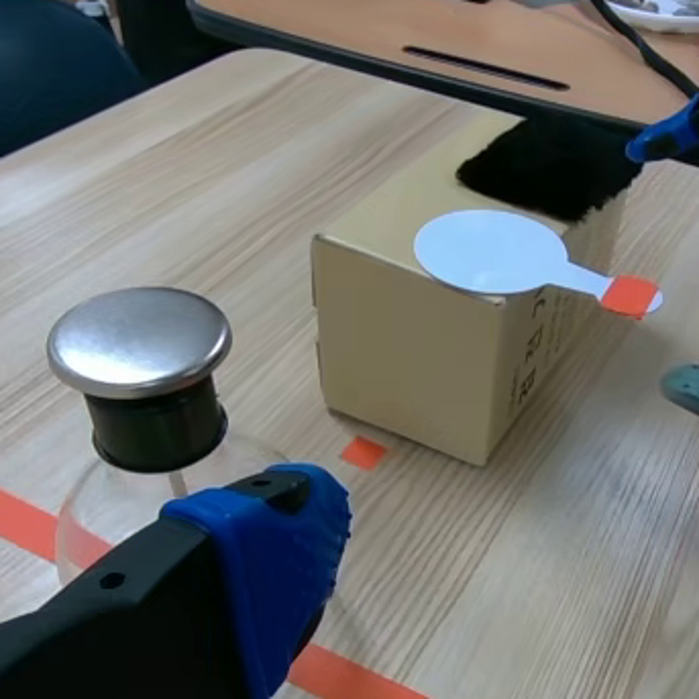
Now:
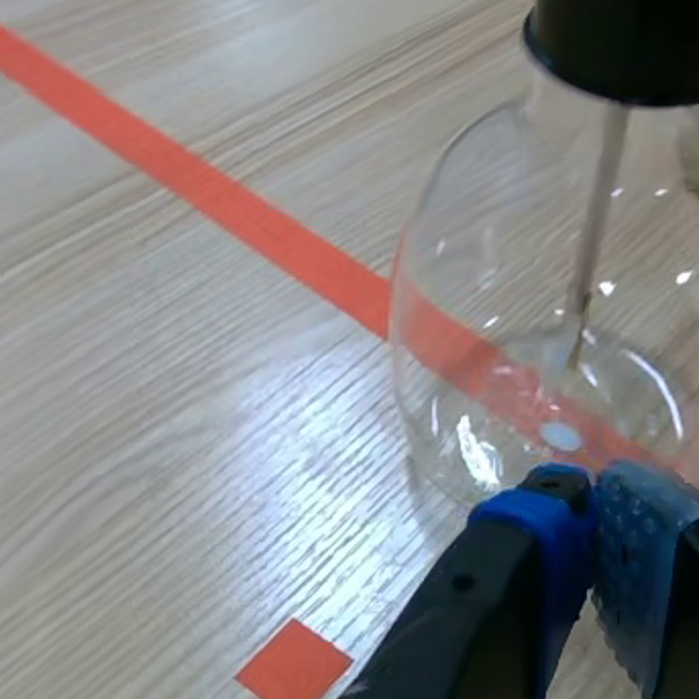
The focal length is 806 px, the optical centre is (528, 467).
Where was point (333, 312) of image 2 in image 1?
[48, 565]
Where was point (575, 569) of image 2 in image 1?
on the gripper
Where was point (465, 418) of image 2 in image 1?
hidden
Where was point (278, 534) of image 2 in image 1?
out of view
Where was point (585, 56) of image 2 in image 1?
[119, 453]
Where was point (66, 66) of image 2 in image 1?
out of view
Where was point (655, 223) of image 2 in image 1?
hidden
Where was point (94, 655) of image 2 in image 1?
out of view
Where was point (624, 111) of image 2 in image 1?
[152, 473]
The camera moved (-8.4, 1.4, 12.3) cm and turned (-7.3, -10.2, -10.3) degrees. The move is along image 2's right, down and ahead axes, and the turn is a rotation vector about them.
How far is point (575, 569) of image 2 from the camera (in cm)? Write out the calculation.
Same point in image 1: it moves with the camera, so can't triangulate
Depth ≈ 11.9 cm
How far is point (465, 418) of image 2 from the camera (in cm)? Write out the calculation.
Same point in image 1: hidden, so can't triangulate
Depth ≈ 18.1 cm
